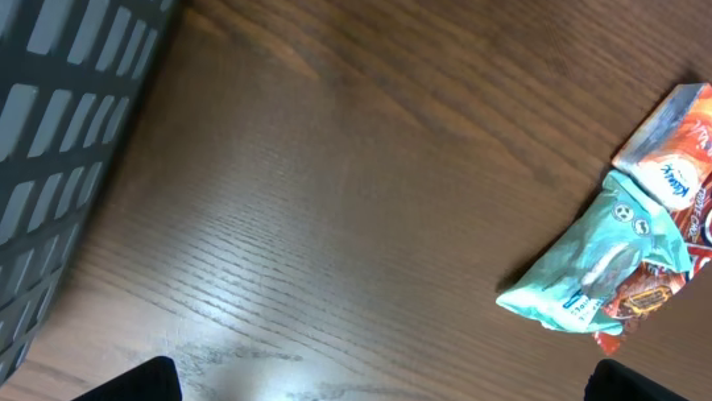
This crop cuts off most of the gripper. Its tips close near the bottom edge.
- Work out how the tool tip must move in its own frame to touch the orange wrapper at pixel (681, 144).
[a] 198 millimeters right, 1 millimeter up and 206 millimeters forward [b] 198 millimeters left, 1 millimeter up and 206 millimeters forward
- a
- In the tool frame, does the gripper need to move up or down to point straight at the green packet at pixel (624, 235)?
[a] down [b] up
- a
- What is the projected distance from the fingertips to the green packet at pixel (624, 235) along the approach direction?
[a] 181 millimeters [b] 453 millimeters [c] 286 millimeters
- a
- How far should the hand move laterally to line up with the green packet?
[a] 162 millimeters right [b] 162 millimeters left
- a
